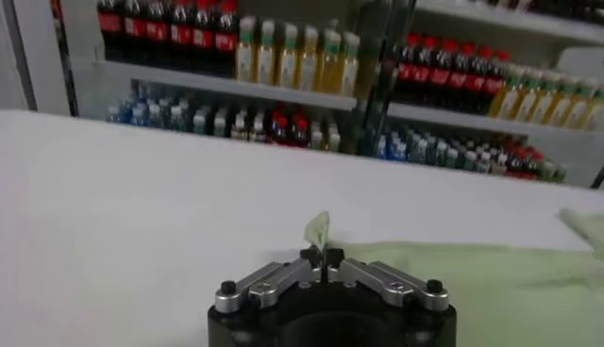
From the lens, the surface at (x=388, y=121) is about 54.2 inches away.
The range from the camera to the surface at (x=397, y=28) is 36.3 inches.
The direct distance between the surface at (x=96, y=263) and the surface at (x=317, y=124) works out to 43.2 inches.
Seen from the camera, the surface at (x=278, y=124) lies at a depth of 44.7 inches.
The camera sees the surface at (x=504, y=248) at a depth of 11.7 inches.
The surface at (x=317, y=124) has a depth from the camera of 49.5 inches.
